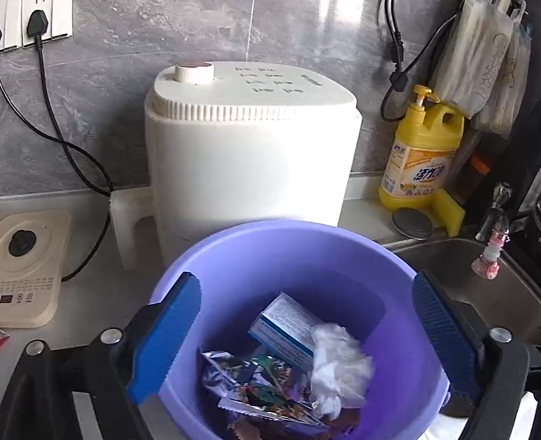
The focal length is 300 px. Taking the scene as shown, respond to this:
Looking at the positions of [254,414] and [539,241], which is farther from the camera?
[539,241]

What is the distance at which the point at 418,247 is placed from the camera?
1.585 feet

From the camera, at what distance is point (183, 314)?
4.01 inches

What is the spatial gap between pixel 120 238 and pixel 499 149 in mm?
691

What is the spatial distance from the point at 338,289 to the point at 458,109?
404mm

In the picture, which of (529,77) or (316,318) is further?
(529,77)

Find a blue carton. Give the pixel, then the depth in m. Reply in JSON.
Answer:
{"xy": [288, 331], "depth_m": 0.214}

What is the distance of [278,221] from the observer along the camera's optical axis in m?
0.24

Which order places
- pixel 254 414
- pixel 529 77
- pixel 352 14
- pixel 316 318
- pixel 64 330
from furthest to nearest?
pixel 529 77
pixel 352 14
pixel 64 330
pixel 316 318
pixel 254 414

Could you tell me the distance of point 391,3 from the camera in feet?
1.14

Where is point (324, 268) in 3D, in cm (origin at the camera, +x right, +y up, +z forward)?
(4.6, -4.2, 25.9)

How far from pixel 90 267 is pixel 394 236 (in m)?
0.49

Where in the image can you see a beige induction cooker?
(22, 267)

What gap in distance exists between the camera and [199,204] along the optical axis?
9.33 inches

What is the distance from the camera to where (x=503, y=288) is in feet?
1.44

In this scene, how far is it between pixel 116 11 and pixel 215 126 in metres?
0.28

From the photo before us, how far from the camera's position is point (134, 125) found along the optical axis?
0.40 metres

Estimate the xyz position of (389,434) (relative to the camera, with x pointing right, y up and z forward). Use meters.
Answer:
(0.061, -0.121, 0.127)

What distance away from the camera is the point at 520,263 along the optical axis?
0.43 meters
